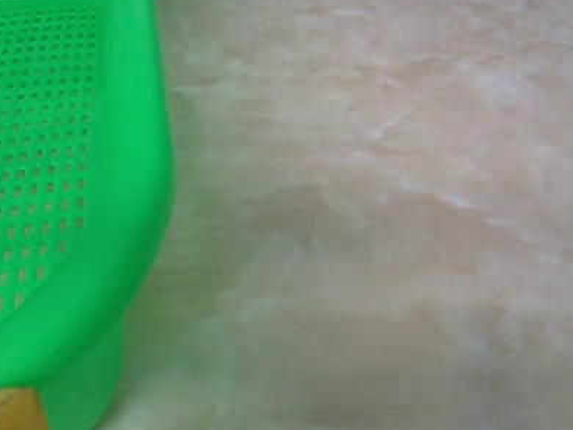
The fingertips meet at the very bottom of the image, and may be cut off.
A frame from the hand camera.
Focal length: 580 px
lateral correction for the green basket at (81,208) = Left.
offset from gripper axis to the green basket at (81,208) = 10 centimetres to the left and 4 centimetres down.
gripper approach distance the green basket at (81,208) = 15 centimetres.
